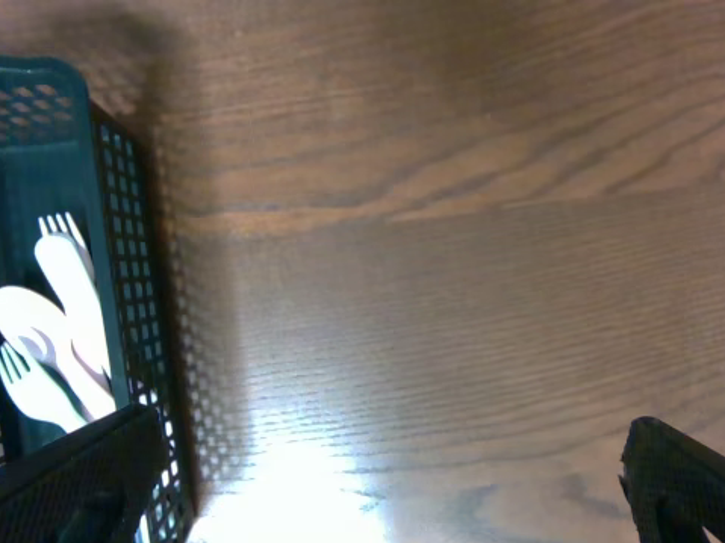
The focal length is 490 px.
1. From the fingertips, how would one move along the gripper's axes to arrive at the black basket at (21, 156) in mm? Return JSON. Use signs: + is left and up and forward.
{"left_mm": 235, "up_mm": 8, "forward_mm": 238}
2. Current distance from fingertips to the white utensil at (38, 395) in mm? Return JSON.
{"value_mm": 284}
